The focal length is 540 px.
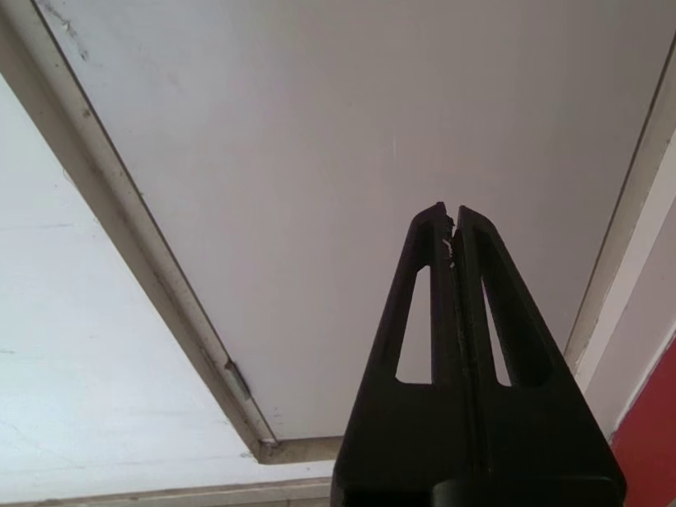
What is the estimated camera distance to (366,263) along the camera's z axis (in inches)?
25.47

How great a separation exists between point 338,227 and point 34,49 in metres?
0.313

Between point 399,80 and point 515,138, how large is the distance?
0.433 feet

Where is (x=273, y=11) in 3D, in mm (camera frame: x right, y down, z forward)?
(-49, -189, 424)

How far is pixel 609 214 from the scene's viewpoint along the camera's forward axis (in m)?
0.582

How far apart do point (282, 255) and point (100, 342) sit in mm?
278

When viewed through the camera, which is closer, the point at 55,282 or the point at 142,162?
the point at 142,162

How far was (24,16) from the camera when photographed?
443 mm

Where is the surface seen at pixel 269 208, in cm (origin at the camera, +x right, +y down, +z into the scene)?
(-7.0, -4.8, 58.4)

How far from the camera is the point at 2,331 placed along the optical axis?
713 mm

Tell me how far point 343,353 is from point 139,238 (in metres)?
0.330

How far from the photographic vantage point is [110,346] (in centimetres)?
73.9

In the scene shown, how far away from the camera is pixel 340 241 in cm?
62.0

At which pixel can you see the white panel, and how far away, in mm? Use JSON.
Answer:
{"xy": [370, 68], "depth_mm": 456}

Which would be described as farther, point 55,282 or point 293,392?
point 293,392

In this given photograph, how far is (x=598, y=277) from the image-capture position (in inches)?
26.31

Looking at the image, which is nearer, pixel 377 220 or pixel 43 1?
pixel 43 1

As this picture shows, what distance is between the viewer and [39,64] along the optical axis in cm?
47.5
